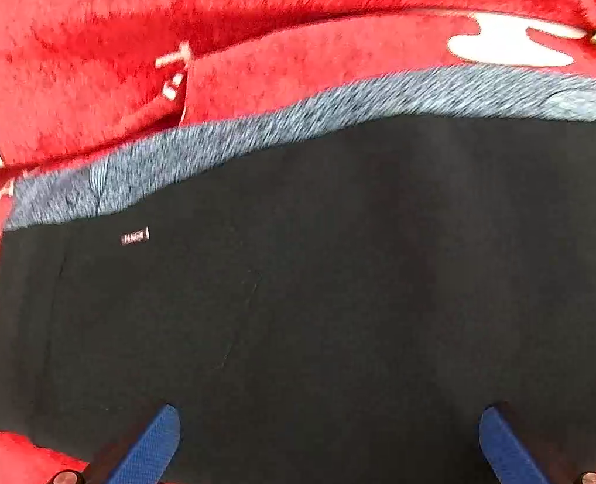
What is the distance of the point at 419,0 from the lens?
0.203m

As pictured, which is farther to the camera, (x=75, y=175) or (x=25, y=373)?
(x=75, y=175)

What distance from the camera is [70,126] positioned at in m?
0.253

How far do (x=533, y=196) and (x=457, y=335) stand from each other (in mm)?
74

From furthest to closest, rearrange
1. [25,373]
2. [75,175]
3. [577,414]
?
[75,175] > [25,373] > [577,414]

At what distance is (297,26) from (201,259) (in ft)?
0.586

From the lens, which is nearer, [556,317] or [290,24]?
[556,317]

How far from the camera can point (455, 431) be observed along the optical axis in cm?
10.4

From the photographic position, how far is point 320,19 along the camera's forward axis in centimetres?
22.4

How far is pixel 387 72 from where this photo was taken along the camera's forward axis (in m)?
0.209

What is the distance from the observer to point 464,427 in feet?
0.340

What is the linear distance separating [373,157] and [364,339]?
0.087 meters

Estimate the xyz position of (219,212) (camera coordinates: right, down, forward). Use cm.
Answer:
(-4.1, -1.6, 18.4)

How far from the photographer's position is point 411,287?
0.133 m

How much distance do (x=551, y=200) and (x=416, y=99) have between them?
0.089 metres

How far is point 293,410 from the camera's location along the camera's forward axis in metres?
0.125

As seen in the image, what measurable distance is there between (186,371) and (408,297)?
100 millimetres

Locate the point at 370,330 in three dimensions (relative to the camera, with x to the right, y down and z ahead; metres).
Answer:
(0.027, 0.033, 0.130)

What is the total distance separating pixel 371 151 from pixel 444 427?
12.6 cm

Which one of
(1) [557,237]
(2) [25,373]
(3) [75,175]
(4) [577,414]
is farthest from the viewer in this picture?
(3) [75,175]

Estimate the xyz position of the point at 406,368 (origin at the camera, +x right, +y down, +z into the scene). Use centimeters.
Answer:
(3.9, 4.5, 12.0)

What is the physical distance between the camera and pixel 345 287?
0.464ft
